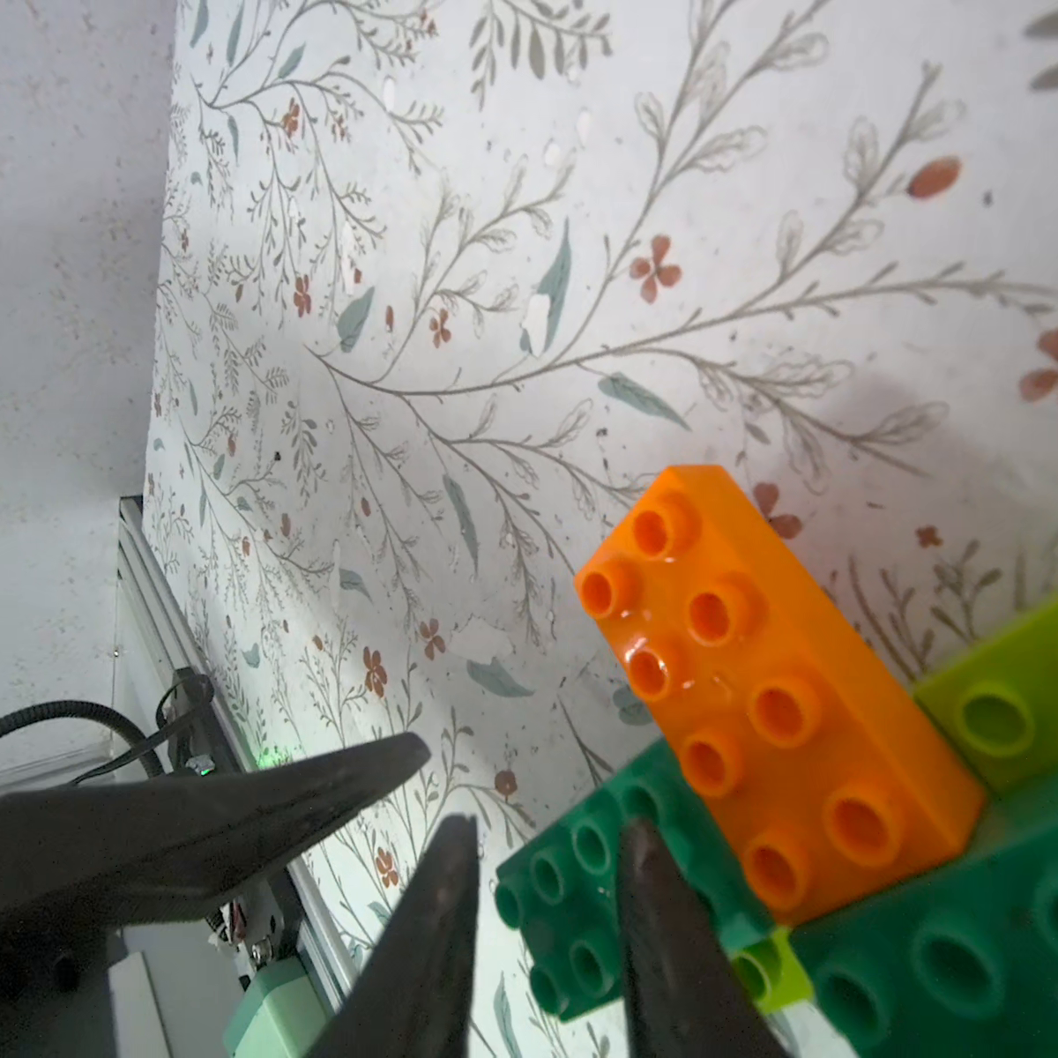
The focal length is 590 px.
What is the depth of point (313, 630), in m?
0.287
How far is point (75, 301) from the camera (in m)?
0.466
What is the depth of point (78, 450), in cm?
51.4
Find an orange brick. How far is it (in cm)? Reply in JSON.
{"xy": [838, 791], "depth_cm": 7.8}
